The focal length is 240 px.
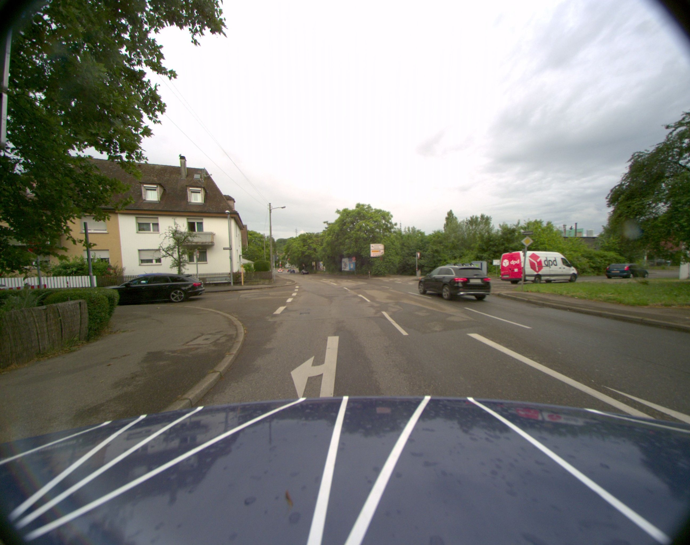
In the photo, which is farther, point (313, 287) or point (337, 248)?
point (337, 248)

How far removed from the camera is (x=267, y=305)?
37.8 feet

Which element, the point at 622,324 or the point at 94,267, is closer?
the point at 622,324

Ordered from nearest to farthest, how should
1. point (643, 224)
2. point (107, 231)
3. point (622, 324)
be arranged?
point (622, 324), point (643, 224), point (107, 231)

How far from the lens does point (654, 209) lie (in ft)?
34.9

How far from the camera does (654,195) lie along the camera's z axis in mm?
10843

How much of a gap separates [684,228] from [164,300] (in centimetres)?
2210

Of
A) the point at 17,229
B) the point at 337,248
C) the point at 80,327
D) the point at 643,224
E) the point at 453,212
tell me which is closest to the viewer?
the point at 80,327

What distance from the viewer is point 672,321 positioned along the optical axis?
21.2 feet

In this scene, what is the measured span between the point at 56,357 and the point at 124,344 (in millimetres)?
1130

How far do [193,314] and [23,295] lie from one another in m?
4.04

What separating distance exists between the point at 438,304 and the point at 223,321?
27.9ft

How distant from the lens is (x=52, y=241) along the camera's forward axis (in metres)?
5.42

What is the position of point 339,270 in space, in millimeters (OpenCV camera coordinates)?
(-1623, -944, 53044)

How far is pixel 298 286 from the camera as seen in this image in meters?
22.9

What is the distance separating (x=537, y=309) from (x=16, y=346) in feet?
45.6

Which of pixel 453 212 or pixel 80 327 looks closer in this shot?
pixel 80 327

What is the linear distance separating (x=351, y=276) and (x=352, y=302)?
28.0 m

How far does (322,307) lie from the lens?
10.6 metres

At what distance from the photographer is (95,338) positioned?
5310 mm

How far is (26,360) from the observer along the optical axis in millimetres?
3880

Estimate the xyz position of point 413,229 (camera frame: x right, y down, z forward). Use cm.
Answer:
(1410, -963, 5093)

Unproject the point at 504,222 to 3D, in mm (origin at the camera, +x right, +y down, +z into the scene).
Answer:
(25805, -8536, 39451)
